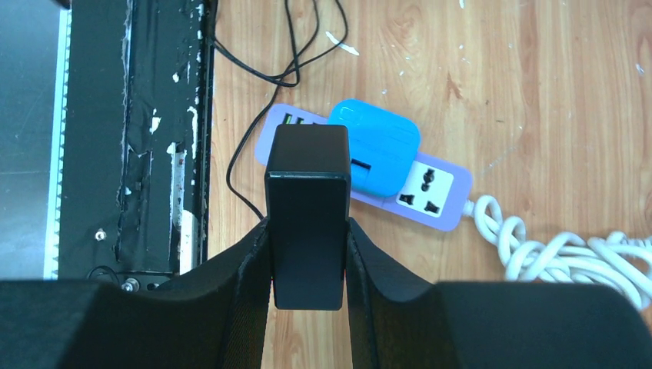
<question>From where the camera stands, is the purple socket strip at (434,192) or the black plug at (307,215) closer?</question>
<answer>The black plug</answer>
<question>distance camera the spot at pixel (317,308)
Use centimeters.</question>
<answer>14.3 cm</answer>
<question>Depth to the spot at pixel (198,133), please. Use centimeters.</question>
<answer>28.3 cm</answer>
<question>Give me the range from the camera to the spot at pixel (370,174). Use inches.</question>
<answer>8.9 in</answer>
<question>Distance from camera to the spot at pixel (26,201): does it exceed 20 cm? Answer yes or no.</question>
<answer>Yes</answer>
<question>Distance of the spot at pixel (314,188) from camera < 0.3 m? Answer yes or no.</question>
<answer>Yes</answer>
